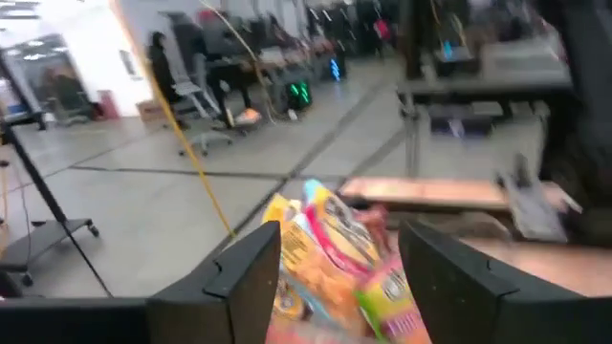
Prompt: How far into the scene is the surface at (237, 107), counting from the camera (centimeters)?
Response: around 473.0 centimeters

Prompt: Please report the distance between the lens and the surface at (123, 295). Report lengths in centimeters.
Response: around 173.9 centimeters

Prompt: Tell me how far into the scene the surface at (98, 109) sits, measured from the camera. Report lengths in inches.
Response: around 227.8 inches

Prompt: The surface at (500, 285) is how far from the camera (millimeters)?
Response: around 61 millimeters

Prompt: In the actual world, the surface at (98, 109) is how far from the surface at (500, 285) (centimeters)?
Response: around 710.1 centimeters

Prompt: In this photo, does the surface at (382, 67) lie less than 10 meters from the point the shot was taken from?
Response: yes

